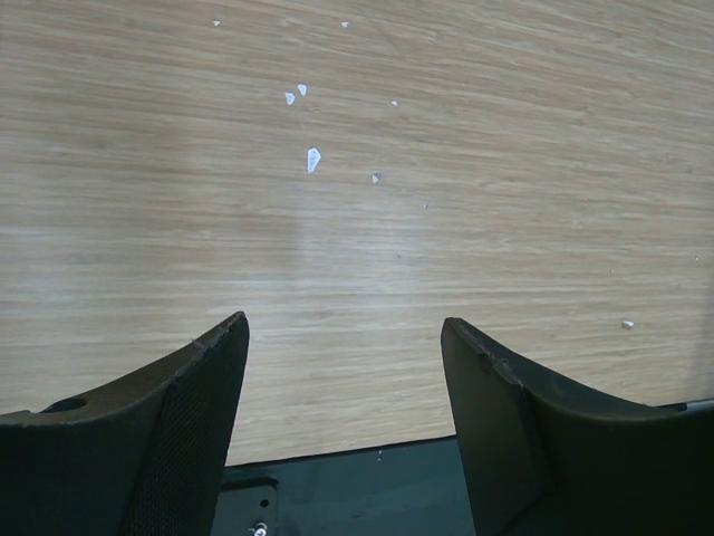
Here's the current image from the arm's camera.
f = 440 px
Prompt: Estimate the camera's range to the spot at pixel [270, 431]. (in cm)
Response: roughly 32.4 centimeters

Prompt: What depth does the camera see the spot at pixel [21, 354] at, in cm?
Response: roughly 26.0 centimeters

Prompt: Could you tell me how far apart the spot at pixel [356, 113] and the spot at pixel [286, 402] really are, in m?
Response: roughly 0.213 meters

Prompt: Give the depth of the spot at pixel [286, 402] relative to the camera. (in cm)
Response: roughly 32.3 centimeters

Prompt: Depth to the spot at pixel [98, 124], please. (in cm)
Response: roughly 25.1 centimeters

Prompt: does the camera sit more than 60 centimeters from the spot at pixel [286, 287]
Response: no

